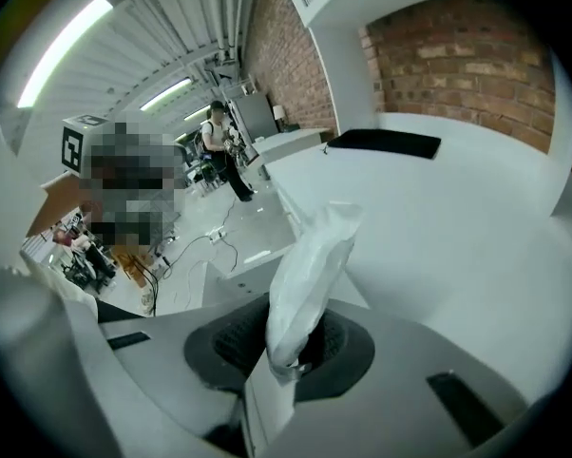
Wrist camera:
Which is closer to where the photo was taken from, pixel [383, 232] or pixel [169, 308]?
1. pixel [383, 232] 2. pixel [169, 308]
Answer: 1
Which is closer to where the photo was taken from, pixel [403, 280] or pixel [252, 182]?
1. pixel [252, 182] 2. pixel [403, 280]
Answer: 2
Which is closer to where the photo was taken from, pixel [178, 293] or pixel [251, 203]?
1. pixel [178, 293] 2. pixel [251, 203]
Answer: 1
